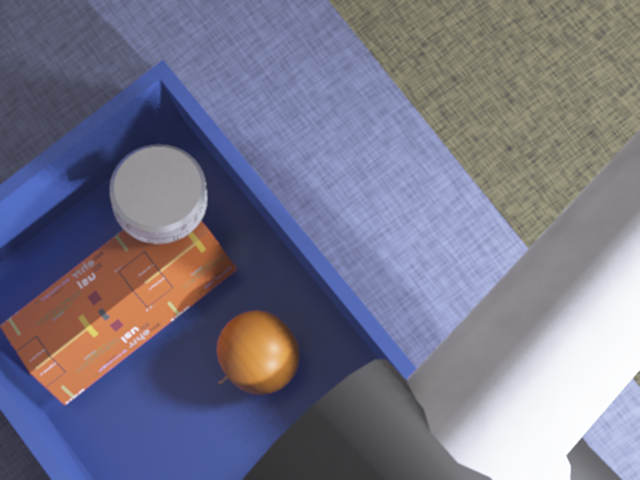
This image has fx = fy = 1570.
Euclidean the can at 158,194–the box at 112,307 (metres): 0.1
